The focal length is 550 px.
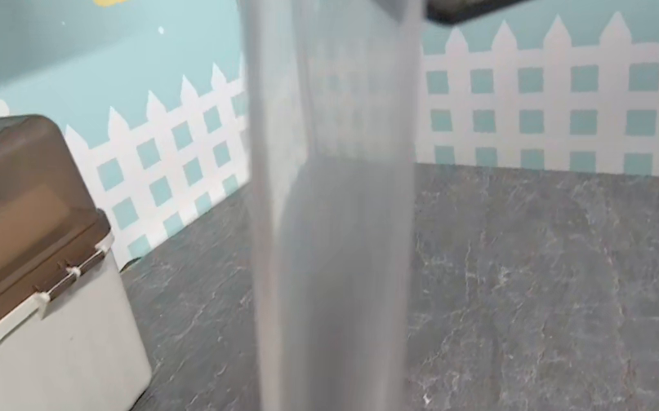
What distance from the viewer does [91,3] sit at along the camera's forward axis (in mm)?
632

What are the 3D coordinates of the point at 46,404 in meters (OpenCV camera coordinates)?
(-0.180, 0.118, 0.342)

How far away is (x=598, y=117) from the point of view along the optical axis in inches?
25.96

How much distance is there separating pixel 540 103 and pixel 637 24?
5.12 inches

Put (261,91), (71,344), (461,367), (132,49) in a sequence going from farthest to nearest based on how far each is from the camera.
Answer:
1. (132,49)
2. (461,367)
3. (71,344)
4. (261,91)

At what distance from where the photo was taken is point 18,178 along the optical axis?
336mm

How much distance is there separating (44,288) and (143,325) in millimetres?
209

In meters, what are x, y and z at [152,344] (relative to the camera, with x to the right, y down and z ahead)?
(-0.164, 0.121, 0.502)

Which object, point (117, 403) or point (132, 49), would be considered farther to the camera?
point (132, 49)

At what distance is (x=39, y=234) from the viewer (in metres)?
0.353

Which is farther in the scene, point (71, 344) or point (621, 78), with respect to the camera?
point (621, 78)

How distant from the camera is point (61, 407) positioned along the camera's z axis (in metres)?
0.354

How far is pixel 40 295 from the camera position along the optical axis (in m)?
0.326

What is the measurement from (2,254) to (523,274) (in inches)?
16.04

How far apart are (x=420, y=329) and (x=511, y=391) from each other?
9.4 cm

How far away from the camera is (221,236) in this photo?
2.198ft

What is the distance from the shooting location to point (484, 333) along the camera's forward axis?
1.420 ft

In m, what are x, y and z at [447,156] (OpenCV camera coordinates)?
(0.169, -0.066, 0.793)

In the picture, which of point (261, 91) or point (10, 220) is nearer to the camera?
point (261, 91)

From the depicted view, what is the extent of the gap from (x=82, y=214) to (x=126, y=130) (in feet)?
1.069

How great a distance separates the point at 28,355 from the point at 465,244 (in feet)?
1.297

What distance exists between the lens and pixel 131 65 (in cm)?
68.1

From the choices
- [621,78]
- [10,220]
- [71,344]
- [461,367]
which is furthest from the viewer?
[621,78]
